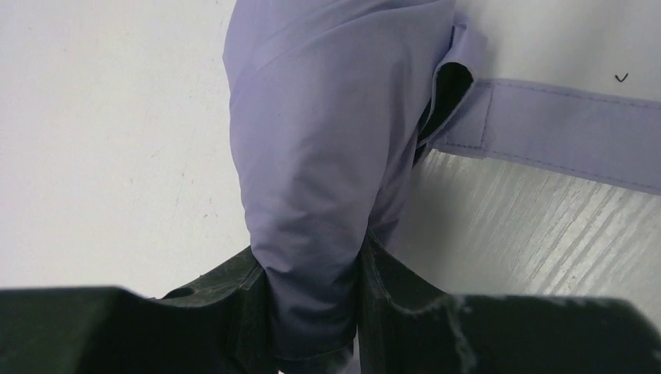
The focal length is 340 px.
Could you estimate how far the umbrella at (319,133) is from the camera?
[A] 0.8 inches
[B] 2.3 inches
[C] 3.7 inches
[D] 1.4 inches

C

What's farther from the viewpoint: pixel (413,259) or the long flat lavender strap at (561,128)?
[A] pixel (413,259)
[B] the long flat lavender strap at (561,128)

A

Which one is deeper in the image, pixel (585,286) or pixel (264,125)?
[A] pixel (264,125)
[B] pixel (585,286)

B

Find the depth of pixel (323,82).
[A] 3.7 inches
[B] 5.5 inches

A

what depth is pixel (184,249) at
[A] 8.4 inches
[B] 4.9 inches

A

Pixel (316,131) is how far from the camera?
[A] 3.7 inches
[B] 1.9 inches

A

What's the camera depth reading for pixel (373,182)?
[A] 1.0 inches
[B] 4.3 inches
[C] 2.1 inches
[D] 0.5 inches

B

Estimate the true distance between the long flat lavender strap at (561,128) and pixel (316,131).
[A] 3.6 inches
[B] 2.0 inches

A

